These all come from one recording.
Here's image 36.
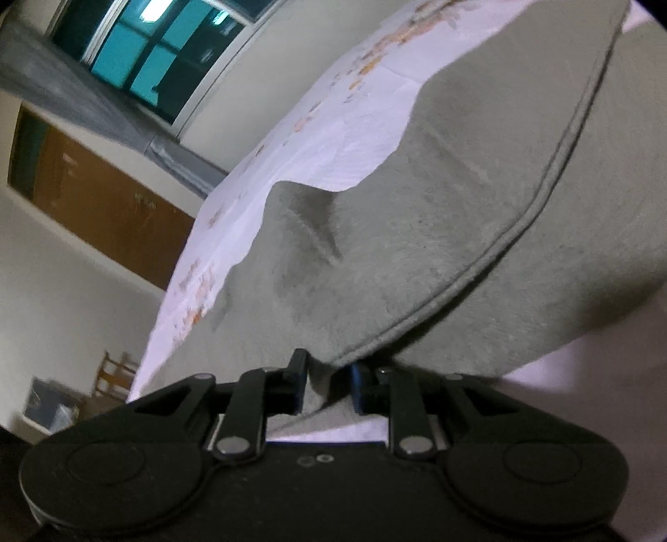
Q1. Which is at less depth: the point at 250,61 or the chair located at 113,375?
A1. The point at 250,61

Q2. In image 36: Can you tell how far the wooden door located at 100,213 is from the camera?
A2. 185 centimetres

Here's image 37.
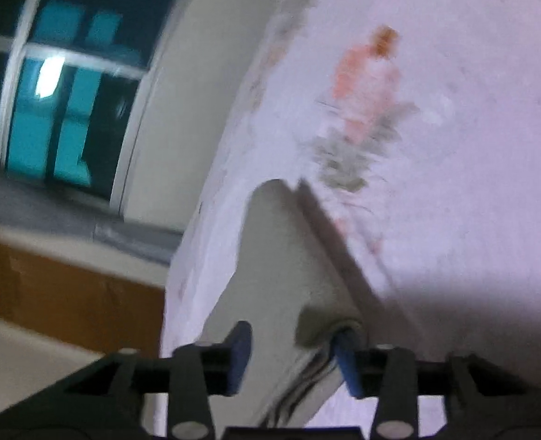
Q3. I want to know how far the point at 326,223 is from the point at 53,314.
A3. 265 centimetres

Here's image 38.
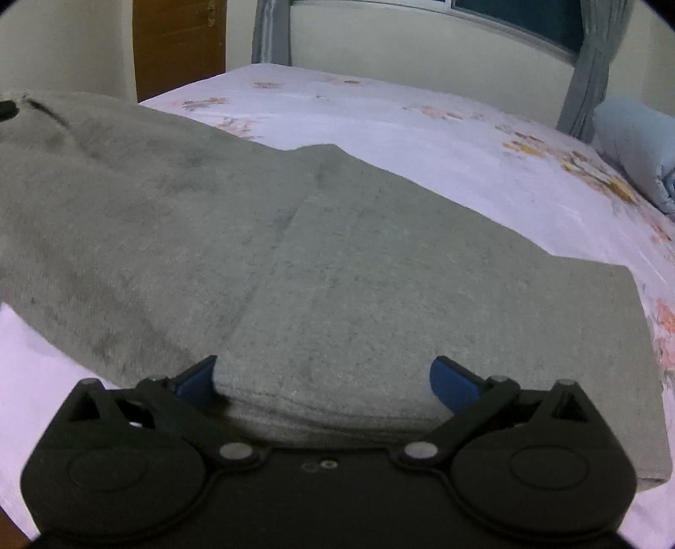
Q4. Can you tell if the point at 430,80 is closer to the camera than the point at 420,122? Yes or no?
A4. No

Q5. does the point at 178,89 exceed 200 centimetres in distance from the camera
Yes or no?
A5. No

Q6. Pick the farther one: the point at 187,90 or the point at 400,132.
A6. The point at 187,90

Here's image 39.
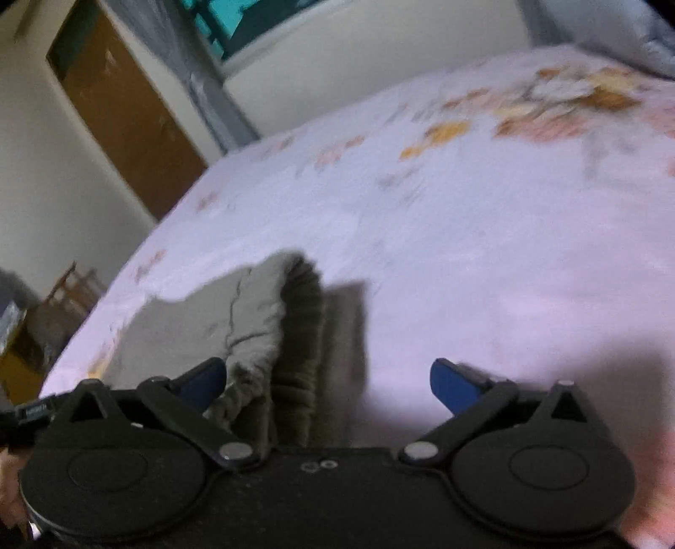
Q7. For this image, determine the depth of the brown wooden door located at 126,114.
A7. 156 centimetres

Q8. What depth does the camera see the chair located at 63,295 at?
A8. 155 centimetres

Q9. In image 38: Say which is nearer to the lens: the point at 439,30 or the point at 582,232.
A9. The point at 582,232

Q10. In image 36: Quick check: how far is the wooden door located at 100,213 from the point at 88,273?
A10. 55 centimetres

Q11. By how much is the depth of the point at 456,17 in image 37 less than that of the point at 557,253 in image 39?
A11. 3 centimetres

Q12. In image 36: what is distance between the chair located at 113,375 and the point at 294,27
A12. 248 centimetres

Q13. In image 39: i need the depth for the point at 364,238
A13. 30 centimetres

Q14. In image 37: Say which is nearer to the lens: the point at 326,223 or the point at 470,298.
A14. The point at 470,298

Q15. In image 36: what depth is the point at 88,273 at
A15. 202 centimetres

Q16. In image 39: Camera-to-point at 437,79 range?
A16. 70 centimetres

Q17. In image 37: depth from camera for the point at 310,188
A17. 27 centimetres

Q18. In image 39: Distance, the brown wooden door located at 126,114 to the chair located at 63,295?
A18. 131 centimetres

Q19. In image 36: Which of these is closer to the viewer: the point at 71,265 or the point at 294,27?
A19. The point at 294,27

